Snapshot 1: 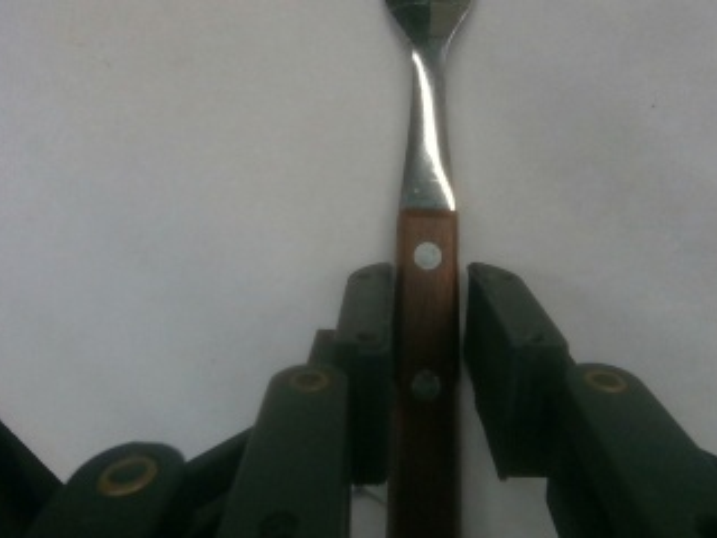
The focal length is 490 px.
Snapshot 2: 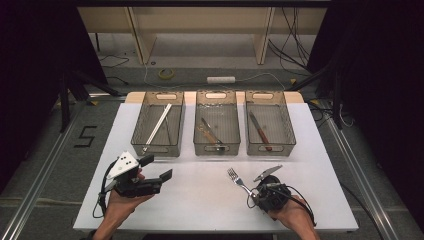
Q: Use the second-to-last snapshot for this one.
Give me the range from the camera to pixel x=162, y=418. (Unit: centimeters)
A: Roughly 11.7 cm from the viewpoint.
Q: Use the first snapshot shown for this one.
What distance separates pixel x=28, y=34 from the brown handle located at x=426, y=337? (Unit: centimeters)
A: My estimate is 13.0 cm.
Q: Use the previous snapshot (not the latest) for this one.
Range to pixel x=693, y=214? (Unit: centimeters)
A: About 10.7 cm.
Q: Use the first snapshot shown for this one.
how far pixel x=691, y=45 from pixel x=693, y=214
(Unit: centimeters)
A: About 4.1 cm.
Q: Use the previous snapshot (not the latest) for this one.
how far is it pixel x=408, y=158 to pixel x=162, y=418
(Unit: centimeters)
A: Straight line: 8.3 cm.
